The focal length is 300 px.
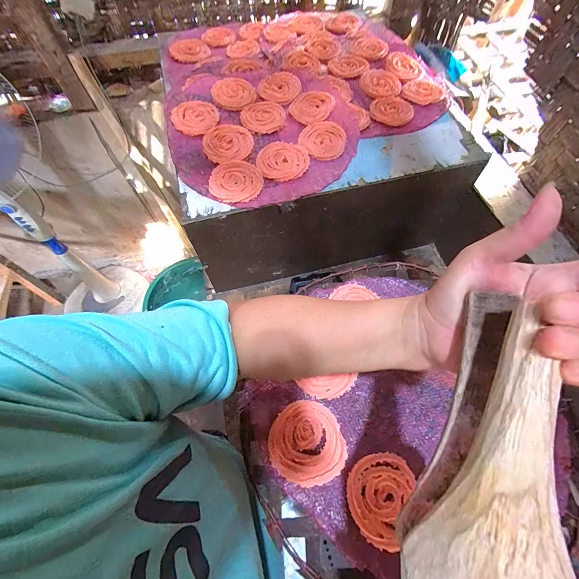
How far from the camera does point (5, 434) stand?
154mm

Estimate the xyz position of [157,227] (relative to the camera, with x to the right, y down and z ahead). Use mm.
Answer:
(-629, -295, 1435)

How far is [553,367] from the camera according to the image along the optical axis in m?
0.141

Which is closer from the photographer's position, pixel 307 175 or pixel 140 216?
pixel 307 175

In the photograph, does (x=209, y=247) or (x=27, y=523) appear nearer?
(x=27, y=523)

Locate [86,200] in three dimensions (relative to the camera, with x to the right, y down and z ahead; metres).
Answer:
(-0.815, -0.355, 1.212)

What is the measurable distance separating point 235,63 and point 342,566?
0.842 meters

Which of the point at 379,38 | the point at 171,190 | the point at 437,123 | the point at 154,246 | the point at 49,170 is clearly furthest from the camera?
the point at 154,246

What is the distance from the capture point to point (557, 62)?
0.565 metres

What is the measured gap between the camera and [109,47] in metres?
0.871

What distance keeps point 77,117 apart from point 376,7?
0.990m

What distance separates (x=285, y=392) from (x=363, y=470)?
118 mm

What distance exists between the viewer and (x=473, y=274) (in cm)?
19.2

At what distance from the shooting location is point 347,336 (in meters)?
0.243

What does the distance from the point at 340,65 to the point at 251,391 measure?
0.651 metres

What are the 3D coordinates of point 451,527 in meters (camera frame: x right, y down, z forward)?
(0.078, 0.114, 0.144)

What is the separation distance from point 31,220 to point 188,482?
1153 millimetres

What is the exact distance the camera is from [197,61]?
26.22 inches

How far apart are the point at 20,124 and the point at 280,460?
1207mm

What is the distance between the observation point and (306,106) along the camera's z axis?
0.560 metres

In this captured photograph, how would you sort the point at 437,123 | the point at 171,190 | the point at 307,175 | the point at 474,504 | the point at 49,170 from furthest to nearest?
the point at 171,190, the point at 49,170, the point at 437,123, the point at 307,175, the point at 474,504

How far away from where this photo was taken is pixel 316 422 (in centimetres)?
34.6

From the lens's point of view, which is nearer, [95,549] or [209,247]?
[95,549]
